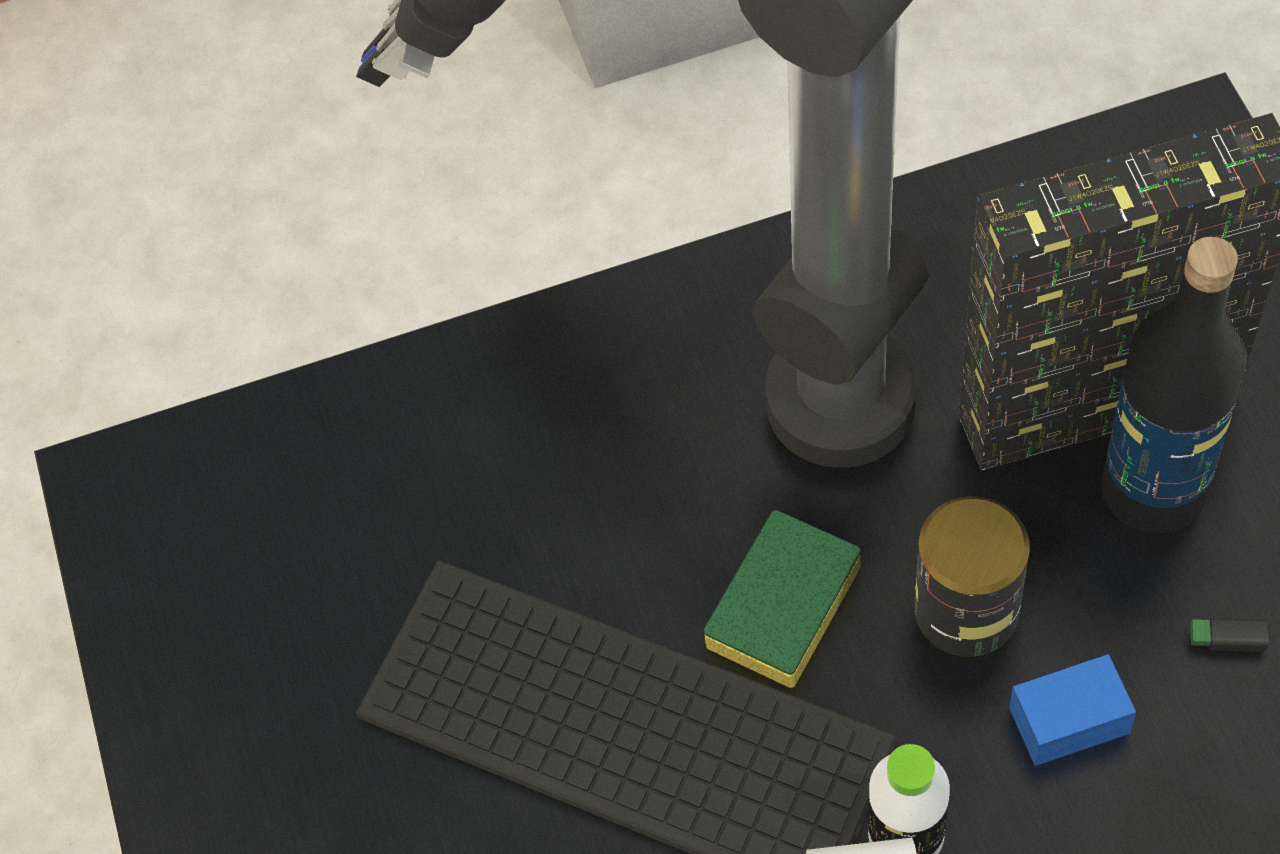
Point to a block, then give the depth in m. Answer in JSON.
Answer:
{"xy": [1072, 709], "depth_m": 1.523}

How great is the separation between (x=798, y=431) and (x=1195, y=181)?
36.0 cm

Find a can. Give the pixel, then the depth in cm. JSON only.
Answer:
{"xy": [970, 575], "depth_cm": 150.1}

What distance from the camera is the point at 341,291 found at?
2.816 metres

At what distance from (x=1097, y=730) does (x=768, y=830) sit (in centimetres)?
23.3

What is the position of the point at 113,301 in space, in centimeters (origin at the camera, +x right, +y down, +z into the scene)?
(-66.3, -15.8, 283.6)

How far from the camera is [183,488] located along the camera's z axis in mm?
1709

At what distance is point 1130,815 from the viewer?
5.002ft

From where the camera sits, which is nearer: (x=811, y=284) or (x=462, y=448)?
(x=811, y=284)

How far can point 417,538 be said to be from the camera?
65.82 inches

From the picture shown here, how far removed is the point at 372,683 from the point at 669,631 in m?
0.215

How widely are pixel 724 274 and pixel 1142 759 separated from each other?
498 mm

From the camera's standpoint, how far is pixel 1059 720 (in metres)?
1.520

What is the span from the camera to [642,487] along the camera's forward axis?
1678 mm

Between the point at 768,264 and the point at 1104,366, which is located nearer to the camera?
the point at 1104,366

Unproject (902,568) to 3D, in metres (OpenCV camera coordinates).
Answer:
(0.190, 0.102, 1.629)

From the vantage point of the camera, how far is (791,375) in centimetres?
167.5

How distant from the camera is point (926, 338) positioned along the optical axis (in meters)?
1.723

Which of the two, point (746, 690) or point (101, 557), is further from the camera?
point (101, 557)
